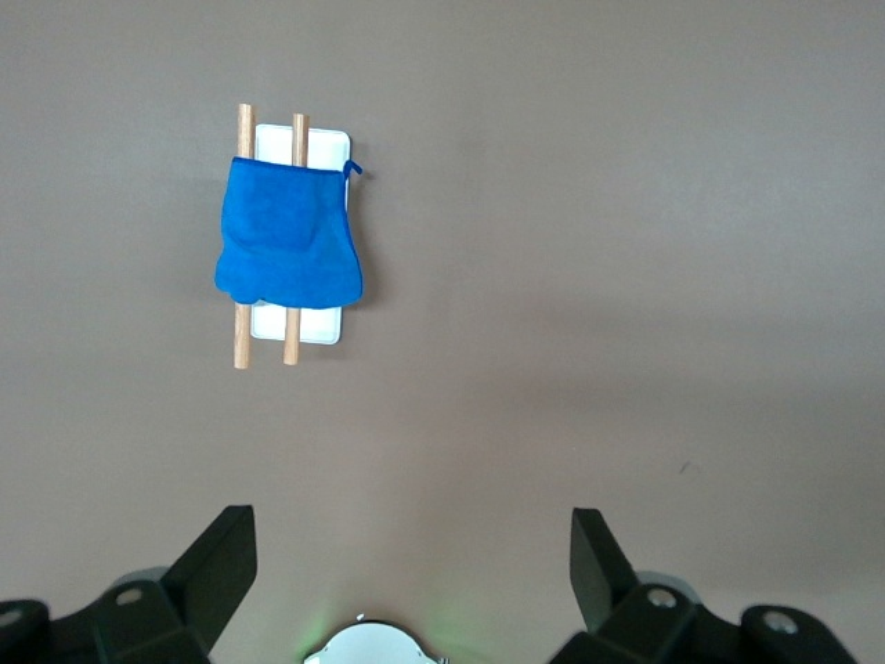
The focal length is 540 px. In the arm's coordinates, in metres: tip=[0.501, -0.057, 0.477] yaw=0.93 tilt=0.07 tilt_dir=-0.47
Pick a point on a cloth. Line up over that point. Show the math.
Cloth: at (286, 255)
Going straight down, the gripper lands at: (433, 325)
Gap right in the image ≈ -0.135 m
Gap up in the image ≈ 0.087 m
Image right, in the arm's axes = (cos(yaw), sin(yaw)) = (cos(0.93), sin(0.93)) = (0.598, 0.802)
Image up, in the arm's axes = (-sin(yaw), cos(yaw)) = (-0.802, 0.598)
Move = gap right * image right + gap up * image up = -0.135 * (0.598, 0.802) + 0.087 * (-0.802, 0.598) = (-0.151, -0.056) m
Target = tip + move = (0.501, -0.057) + (-0.151, -0.056) = (0.350, -0.113) m
Length of the move = sqrt((-0.151)^2 + (-0.056)^2) = 0.161 m
Lined up to begin with (within 0.02 m)? 0.161 >= 0.02, so no
